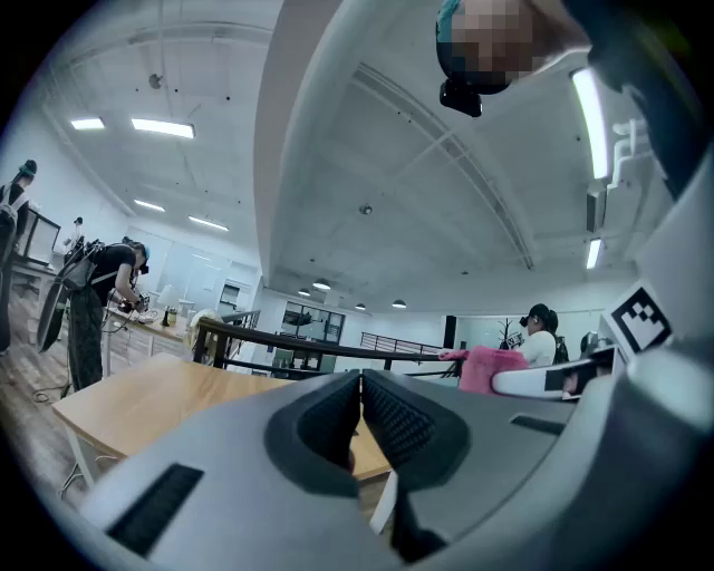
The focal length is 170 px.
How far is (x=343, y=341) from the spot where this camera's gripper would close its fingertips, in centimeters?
644.0

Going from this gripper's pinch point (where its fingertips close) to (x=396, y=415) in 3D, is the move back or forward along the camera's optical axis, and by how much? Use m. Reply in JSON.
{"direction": "back", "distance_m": 0.038}

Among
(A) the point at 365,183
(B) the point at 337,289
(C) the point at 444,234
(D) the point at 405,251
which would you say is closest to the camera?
(A) the point at 365,183

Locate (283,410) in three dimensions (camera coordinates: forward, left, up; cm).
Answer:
(6.0, 3.1, -5.4)

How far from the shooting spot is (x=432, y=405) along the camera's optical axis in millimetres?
62

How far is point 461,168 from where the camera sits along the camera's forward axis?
1.736 m

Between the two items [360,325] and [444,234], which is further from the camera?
[360,325]

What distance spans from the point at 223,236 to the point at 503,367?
619.6cm

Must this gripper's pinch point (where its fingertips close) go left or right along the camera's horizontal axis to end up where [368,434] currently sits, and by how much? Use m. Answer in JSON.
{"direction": "right", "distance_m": 0.044}

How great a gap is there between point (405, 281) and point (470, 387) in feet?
19.294

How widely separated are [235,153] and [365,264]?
433.2 cm

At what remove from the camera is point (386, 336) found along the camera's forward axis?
20.970 ft

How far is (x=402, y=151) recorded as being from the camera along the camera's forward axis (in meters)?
1.881

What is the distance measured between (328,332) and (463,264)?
504.2 cm

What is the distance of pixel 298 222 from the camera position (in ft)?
12.427

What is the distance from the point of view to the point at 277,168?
1.048 metres

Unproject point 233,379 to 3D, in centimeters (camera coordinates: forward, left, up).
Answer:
(74.6, 68.1, -51.5)

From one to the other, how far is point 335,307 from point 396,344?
9.010ft

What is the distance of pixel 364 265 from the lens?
214.93 inches

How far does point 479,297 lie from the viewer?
4.201 meters

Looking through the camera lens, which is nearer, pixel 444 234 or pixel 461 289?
pixel 444 234

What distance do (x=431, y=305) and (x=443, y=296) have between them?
0.498 metres

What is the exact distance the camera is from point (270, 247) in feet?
8.728

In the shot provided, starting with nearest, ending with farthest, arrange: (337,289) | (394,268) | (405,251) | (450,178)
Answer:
(450,178)
(405,251)
(394,268)
(337,289)

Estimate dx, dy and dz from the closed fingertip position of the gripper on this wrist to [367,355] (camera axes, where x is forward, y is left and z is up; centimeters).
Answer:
(128.2, -8.8, -53.4)

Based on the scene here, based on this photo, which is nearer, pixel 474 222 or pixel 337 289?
pixel 474 222

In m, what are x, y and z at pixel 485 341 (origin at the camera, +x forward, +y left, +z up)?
(4.510, -4.158, -1.760)
